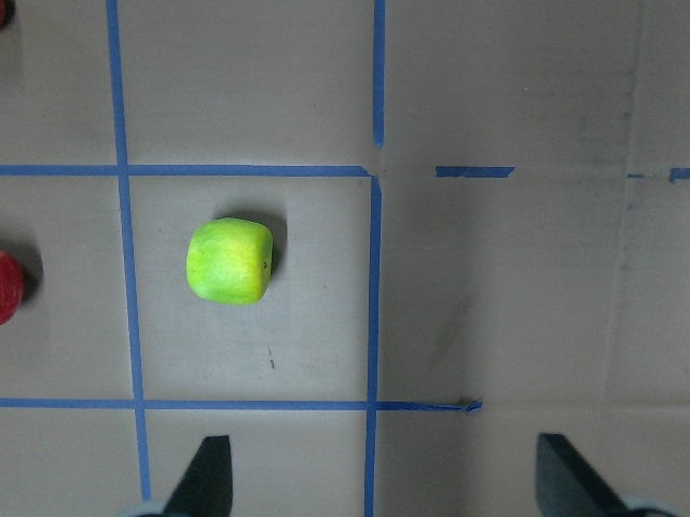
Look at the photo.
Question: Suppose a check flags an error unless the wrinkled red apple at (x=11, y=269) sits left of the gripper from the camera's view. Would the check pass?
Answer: yes

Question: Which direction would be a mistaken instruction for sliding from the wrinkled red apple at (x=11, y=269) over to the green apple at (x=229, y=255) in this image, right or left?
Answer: left

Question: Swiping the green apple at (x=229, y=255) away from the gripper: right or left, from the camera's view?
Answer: left

